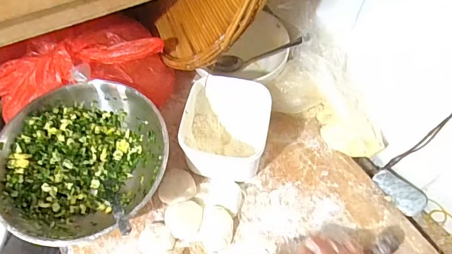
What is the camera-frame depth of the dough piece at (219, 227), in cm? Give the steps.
Edges: (217, 205), (217, 253)
Actual span across the line of sight ≈ 6.4 cm
Apparent span = 253 - 205 = 48 px
Focal length ≈ 370 px
Depth = focal length × actual span / apparent span = 370 × 6.4 / 48 = 49.3 cm
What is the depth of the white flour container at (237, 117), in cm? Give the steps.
Edges: (232, 77), (215, 178)
Actual span across the line of sight ≈ 14.5 cm
Apparent span = √((232 - 215)² + (178 - 77)²) = 102 px
Depth = focal length × actual span / apparent span = 370 × 14.5 / 102 = 52.6 cm
